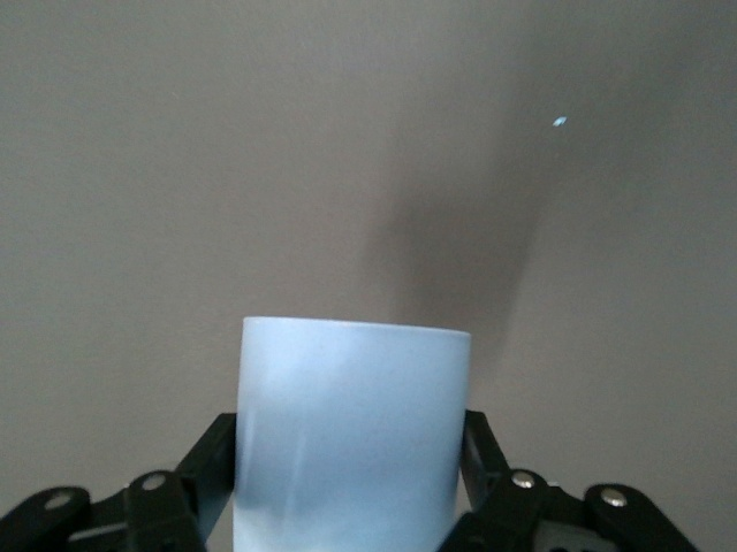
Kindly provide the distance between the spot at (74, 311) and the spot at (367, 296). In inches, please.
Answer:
7.4
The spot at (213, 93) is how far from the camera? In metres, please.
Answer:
0.269
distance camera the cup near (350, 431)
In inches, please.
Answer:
4.3
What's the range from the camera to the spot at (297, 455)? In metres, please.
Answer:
0.112
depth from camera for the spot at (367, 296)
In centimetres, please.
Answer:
28.4
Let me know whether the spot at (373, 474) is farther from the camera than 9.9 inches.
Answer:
no
